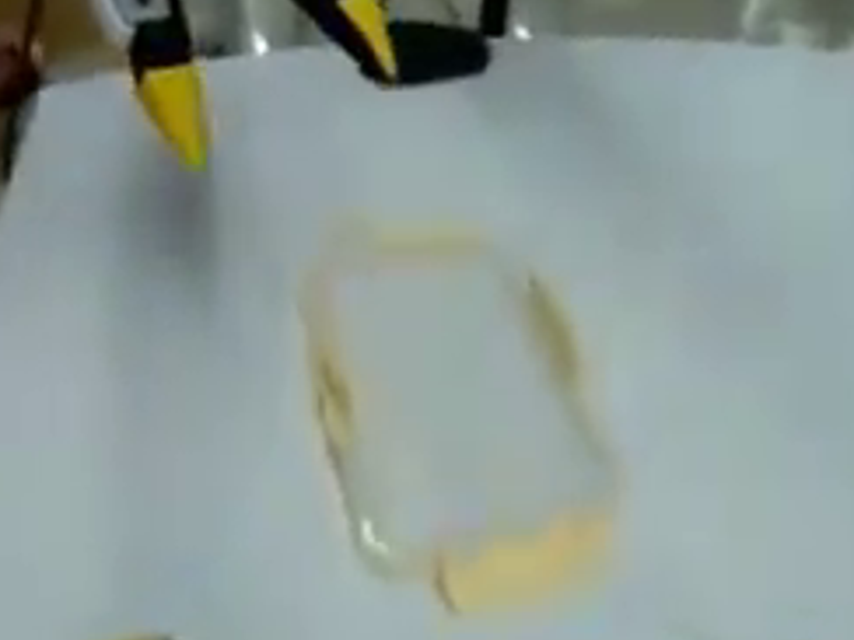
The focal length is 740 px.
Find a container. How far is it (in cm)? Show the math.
Pixel: (449, 417)
Endpoints: (325, 450), (583, 371)
Apparent size = √((583 - 325)² + (450 - 371)²) = 270 px
Physical size ≈ 11.9 cm
Depth = focal length × physical size / apparent size = 740 × 11.9 / 270 = 32.6 cm
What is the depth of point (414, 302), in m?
0.35
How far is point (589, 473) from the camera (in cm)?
29.3
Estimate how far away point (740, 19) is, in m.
2.97
